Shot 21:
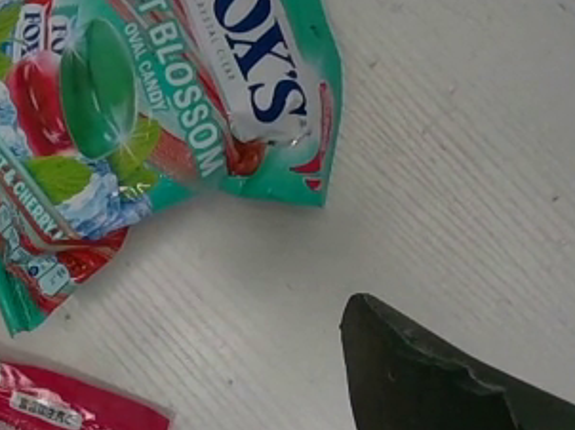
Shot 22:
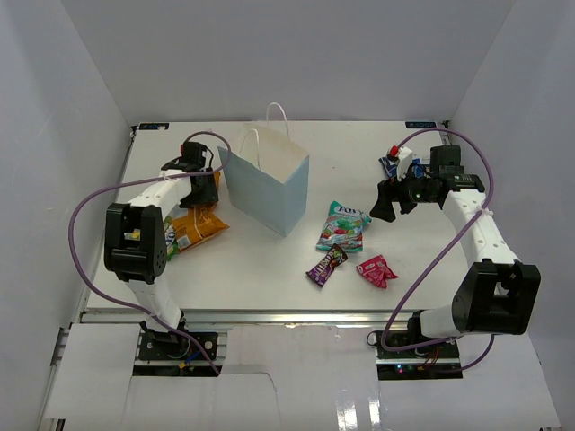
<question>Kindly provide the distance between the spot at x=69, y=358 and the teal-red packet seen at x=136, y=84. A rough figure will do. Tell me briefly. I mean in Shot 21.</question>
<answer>~5 inches</answer>
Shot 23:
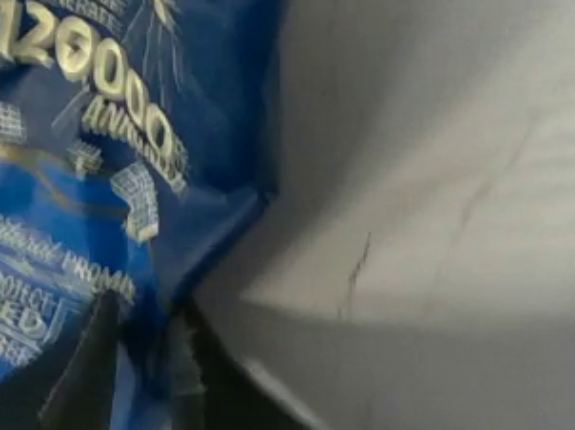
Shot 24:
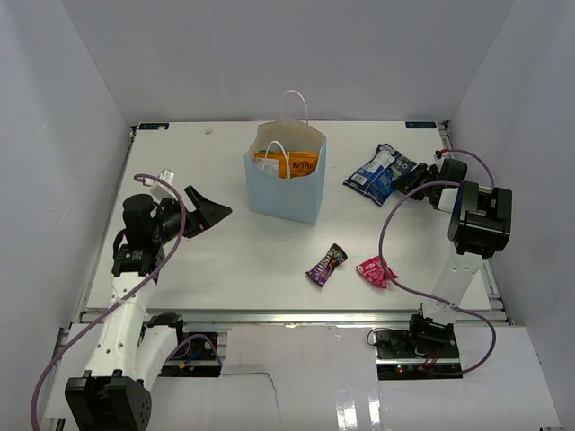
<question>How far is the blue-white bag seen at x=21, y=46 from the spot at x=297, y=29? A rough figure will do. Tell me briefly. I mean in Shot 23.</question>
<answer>About 2 inches.</answer>
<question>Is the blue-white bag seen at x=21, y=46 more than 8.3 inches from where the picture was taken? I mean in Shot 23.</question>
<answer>no</answer>
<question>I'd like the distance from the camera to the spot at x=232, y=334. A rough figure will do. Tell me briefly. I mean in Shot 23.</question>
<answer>Estimated at 6 inches.</answer>
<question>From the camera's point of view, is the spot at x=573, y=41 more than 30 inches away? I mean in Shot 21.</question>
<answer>no</answer>
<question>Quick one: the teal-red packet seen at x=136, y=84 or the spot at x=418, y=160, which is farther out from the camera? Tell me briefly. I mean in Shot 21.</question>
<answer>The spot at x=418, y=160, it's more distant.</answer>
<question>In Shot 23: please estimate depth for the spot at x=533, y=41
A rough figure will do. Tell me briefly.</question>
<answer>I'd estimate 4 inches.</answer>
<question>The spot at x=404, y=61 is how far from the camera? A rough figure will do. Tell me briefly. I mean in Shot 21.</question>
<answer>Its depth is about 11 inches.</answer>
